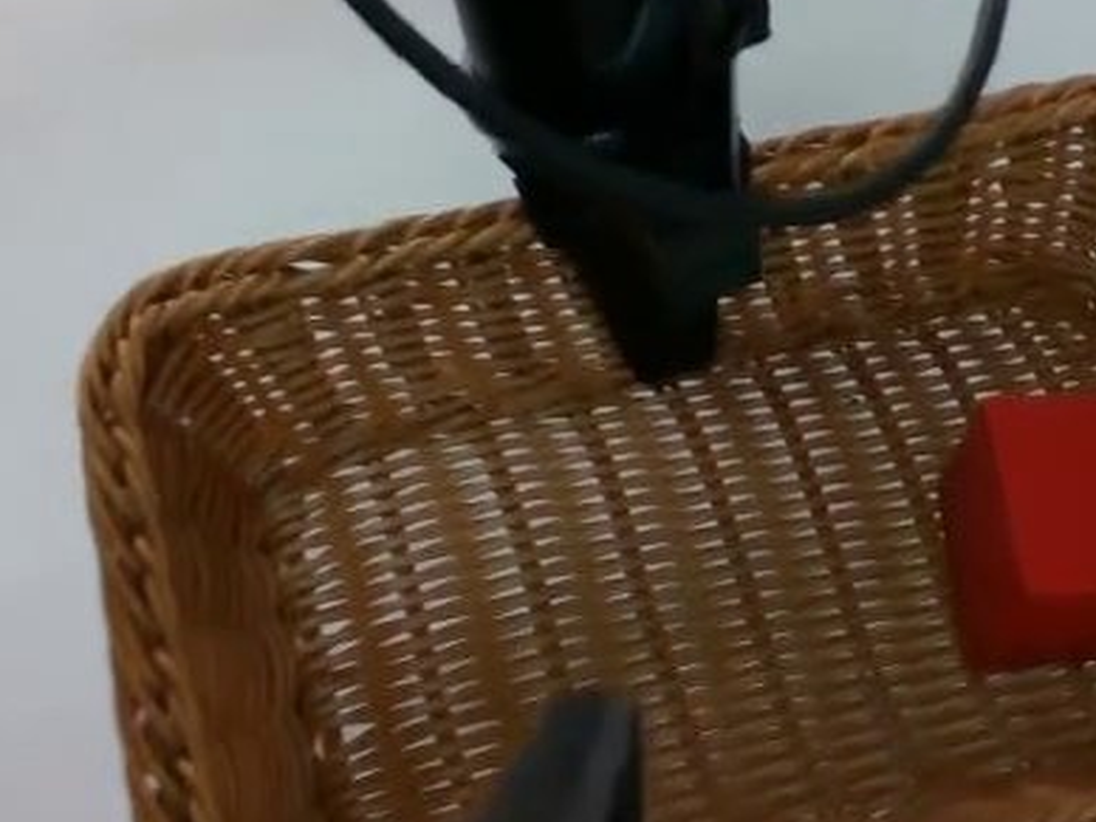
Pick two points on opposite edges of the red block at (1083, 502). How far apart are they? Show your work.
True size ≈ 7.5 cm
Edges: (1077, 394), (1094, 659)
Size in pixels = √((1094 - 1077)² + (659 - 394)²) = 266 px
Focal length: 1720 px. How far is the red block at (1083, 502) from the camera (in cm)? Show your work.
Depth = focal length · true size / size in pixels = 1720 · 7.5 / 266 = 48.5 cm
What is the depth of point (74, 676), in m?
0.480
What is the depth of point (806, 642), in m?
0.493
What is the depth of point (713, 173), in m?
0.393
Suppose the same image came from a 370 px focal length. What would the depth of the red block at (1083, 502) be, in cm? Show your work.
Depth = focal length · true size / size in pixels = 370 · 7.5 / 266 = 10.4 cm
